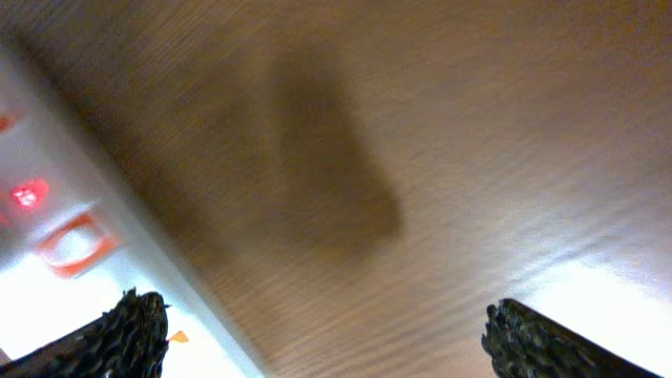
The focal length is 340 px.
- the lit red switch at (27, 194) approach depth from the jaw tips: 0.035 metres.
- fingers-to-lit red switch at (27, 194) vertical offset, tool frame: 0.019 metres up.
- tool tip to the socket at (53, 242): 0.104 metres.
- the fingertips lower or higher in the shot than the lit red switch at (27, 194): Lower.
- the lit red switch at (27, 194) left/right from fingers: 0.108 metres to the left.
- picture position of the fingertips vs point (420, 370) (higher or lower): Higher.
